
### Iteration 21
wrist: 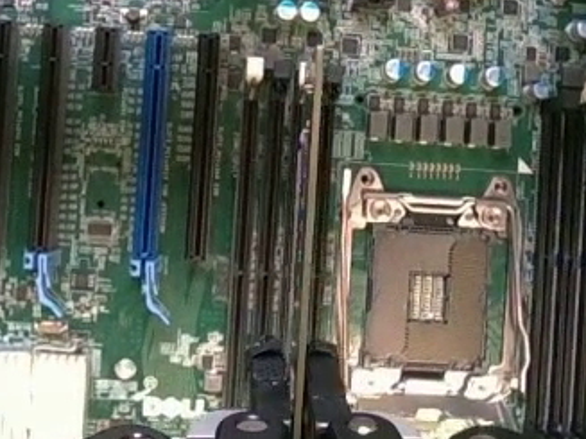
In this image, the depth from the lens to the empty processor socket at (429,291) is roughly 296 mm.
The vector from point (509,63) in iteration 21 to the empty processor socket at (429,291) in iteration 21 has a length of 101 mm.
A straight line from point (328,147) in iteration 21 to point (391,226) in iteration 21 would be 41 mm long.

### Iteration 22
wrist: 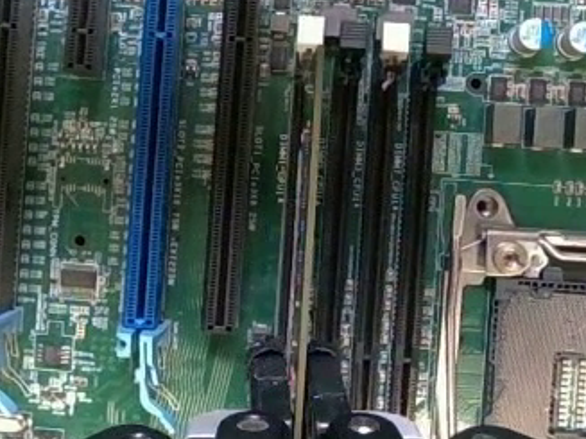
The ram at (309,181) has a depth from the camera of 183 mm.

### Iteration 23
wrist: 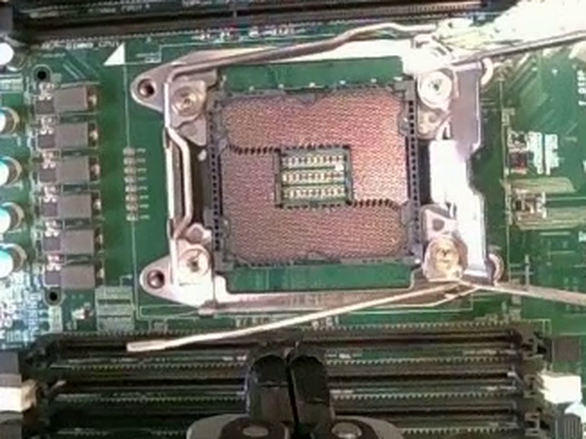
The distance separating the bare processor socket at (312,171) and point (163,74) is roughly 51 mm.
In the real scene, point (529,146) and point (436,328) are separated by 57 mm, point to point.
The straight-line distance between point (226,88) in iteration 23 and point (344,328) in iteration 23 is 77 mm.
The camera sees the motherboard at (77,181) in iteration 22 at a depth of 187 mm.
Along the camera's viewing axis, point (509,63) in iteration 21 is 298 mm out.
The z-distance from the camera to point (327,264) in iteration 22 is 187 mm.
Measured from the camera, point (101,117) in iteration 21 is 277 mm away.
